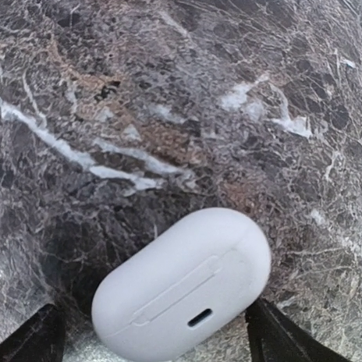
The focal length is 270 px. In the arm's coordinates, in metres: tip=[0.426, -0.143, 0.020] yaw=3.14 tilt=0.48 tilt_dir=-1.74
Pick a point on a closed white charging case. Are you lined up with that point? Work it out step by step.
Closed white charging case: pixel (181, 288)
Where the gripper would land: (156, 318)
Offset right in the image ≈ 0.006 m
Offset up in the image ≈ 0.019 m
Image right, in the arm's axes = (cos(yaw), sin(yaw)) = (cos(3.14), sin(3.14)) = (-1.000, 0.002)
Image up, in the arm's axes = (-sin(yaw), cos(yaw)) = (-0.002, -1.000)
Move = offset right · image right + offset up · image up = 0.006 · (-1.000, 0.002) + 0.019 · (-0.002, -1.000) = (-0.006, -0.019) m
Goal = tip + move = (0.426, -0.143) + (-0.006, -0.019) = (0.420, -0.162) m
Length of the move = √((-0.006)² + (-0.019)²) = 0.01992 m
Lined up (within 0.02 m)? 0.01992 < 0.02, so yes
